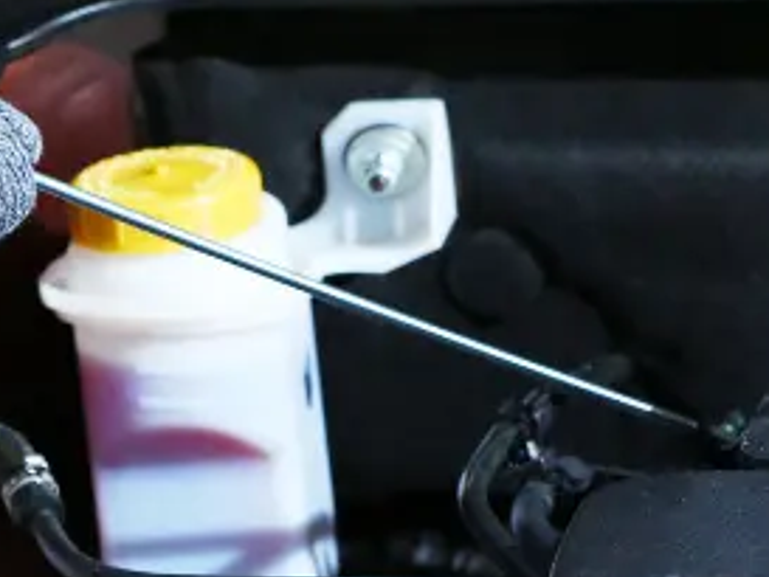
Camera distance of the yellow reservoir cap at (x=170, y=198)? 1.31 meters
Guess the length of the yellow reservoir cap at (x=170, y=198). 0.06 meters
